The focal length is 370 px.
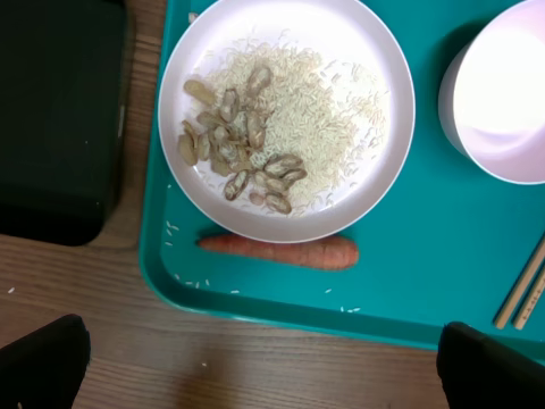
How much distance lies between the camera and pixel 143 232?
288 mm

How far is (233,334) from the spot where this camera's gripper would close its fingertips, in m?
0.252

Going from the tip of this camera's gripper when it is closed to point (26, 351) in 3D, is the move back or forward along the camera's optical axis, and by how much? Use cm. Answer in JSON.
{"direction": "back", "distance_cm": 2.4}

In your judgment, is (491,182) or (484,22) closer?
(484,22)

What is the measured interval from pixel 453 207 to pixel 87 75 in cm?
30.7

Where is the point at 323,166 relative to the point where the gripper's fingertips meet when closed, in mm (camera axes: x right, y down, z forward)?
(42, -63, 192)

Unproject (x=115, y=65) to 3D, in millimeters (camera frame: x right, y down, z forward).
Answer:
(-117, -104, 271)

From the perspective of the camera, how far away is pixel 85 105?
278 millimetres

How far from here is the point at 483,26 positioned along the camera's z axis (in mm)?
277

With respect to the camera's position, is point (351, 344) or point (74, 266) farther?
point (351, 344)

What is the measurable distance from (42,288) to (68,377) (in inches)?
10.83

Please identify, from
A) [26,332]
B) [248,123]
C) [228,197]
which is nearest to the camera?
[248,123]

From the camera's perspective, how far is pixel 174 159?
275 mm

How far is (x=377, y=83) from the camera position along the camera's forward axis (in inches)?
10.96

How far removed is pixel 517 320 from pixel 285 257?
0.222 m

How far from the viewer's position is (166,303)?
11.89 inches

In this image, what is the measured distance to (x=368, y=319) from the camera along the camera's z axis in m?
0.327

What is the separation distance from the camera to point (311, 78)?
0.276m

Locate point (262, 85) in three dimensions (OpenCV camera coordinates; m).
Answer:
(-0.007, -0.087, 0.270)

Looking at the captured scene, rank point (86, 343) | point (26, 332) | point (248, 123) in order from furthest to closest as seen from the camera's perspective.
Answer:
point (26, 332), point (248, 123), point (86, 343)

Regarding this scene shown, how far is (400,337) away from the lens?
323 mm

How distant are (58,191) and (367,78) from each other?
258 millimetres

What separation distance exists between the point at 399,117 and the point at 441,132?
0.042m

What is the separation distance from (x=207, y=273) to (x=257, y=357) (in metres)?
0.095

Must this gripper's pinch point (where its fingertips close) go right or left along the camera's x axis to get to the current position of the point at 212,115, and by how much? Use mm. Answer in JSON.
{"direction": "left", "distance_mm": 41}

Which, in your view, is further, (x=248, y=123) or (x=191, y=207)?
(x=191, y=207)

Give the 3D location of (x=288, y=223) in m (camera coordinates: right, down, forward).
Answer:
(0.013, 0.015, 0.297)
